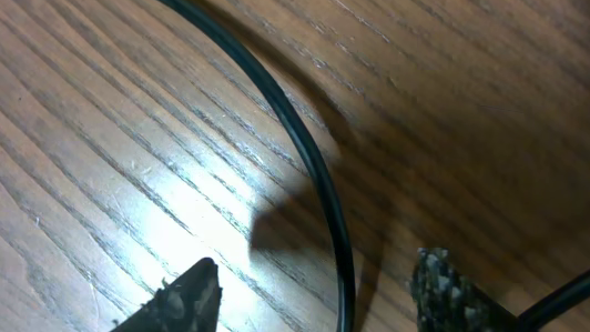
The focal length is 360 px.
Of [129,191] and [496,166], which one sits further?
[129,191]

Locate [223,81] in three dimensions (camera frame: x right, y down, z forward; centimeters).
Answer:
(-2.0, -2.4, 10.2)

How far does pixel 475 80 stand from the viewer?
88mm

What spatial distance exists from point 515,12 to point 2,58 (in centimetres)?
14.8

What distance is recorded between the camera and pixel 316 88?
97 mm

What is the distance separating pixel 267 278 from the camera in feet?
0.365

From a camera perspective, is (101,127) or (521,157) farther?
(101,127)

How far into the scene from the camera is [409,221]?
0.325 feet

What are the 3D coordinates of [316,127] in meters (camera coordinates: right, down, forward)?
(0.006, -0.011, 0.099)

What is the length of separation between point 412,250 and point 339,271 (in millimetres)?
21

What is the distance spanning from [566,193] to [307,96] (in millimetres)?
72

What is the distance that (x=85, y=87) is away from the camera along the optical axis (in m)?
0.111

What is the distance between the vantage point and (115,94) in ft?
0.360

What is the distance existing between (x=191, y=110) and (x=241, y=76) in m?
0.018

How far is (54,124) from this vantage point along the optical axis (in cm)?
11.6

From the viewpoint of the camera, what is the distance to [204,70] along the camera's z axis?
0.336ft

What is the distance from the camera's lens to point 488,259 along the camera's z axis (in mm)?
96

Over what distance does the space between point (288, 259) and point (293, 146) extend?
34 mm

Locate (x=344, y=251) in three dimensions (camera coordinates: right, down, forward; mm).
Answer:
(14, 24, 100)

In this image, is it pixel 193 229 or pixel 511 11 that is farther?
pixel 193 229

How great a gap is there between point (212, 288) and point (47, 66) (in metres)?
0.085
